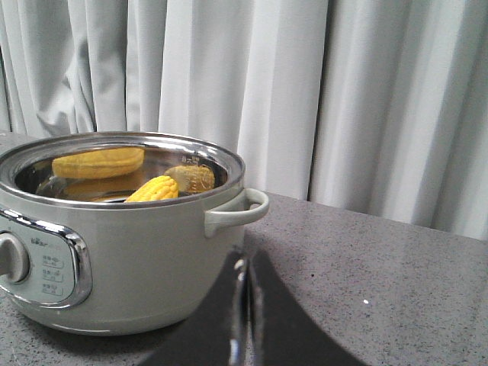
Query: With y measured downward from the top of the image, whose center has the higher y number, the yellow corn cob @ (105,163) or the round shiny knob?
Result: The round shiny knob
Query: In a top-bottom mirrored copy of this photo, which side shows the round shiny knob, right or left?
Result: Left
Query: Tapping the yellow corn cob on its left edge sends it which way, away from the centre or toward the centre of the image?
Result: Toward the centre
